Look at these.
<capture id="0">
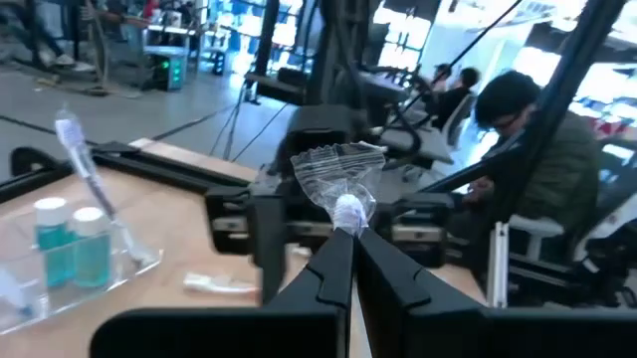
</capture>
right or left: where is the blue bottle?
left
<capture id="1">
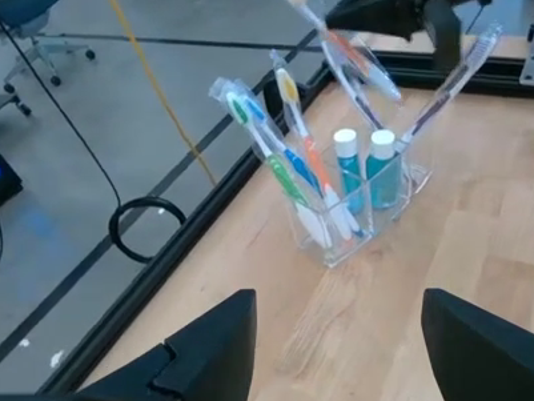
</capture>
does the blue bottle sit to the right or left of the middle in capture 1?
right
